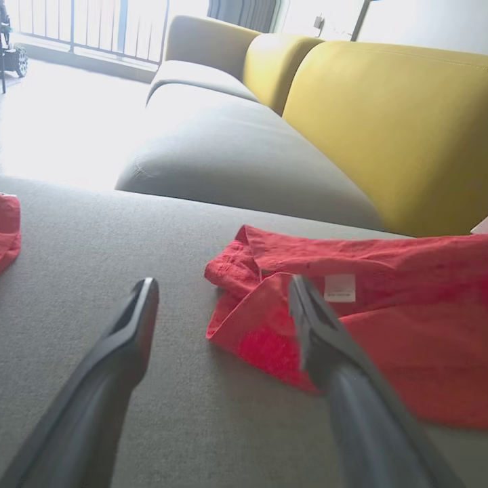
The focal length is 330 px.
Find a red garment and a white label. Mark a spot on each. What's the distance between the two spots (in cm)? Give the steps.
Red garment: pixel (476, 317), depth ≈ 27.0 cm
White label: pixel (340, 289), depth ≈ 26.9 cm
Difference in the image plane ≈ 11.8 cm
Depth difference = 27.0 - 26.9 = 0.1 cm
Total distance = sqrt(difference in the image plane^2 + depth difference^2) = sqrt(11.8^2 + 0.1^2) = 11.8 cm
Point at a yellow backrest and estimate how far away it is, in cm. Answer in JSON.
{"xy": [446, 126], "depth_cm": 63.4}
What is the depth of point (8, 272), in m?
0.265
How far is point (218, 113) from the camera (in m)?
1.057
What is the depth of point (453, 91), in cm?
63.7
